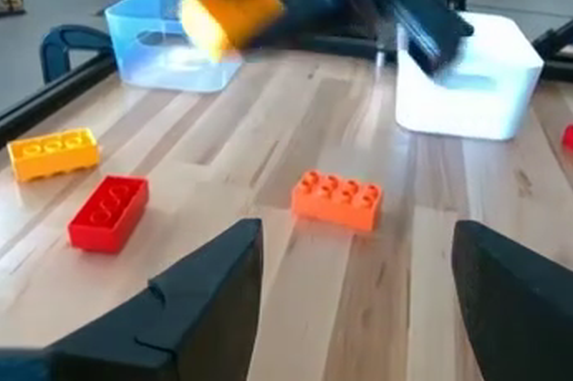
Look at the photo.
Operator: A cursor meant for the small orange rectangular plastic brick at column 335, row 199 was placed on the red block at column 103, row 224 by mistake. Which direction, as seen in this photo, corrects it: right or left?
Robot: right
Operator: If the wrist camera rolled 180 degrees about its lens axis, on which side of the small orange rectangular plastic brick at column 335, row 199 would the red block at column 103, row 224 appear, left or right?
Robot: right
